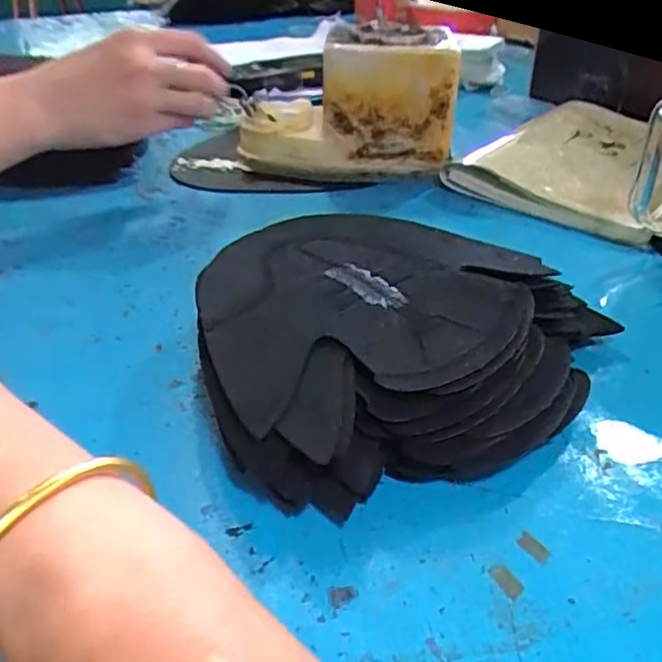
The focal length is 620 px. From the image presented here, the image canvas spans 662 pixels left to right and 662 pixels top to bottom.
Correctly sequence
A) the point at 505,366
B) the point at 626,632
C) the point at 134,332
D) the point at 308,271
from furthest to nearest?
the point at 134,332 → the point at 308,271 → the point at 505,366 → the point at 626,632

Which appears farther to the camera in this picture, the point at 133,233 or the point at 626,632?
the point at 133,233

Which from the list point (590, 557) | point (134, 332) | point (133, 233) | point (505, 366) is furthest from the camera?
point (133, 233)

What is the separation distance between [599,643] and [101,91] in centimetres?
48.5

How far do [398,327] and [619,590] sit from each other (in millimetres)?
141

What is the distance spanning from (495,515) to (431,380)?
6.7 cm

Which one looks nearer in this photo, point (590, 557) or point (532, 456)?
point (590, 557)

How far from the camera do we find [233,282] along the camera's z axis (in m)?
0.34

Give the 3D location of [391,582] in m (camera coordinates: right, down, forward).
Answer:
(0.024, 0.100, 0.246)

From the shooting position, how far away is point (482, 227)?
52.5 centimetres

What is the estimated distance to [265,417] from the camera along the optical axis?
10.25 inches

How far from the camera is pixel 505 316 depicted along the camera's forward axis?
295 mm

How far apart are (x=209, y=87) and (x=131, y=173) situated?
106mm

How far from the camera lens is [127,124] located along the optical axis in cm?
49.1

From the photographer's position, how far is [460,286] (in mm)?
316

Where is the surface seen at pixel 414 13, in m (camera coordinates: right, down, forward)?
(0.138, -0.523, 1.021)

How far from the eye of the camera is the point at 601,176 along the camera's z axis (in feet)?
1.88

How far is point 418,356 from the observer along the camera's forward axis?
27.8 centimetres

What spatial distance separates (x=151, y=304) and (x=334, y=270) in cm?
13.6

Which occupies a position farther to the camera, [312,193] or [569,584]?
[312,193]

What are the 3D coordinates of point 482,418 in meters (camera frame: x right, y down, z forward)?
(0.067, 0.039, 0.276)

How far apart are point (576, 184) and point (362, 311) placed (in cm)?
34.8

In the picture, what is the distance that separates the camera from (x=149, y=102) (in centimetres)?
49.9
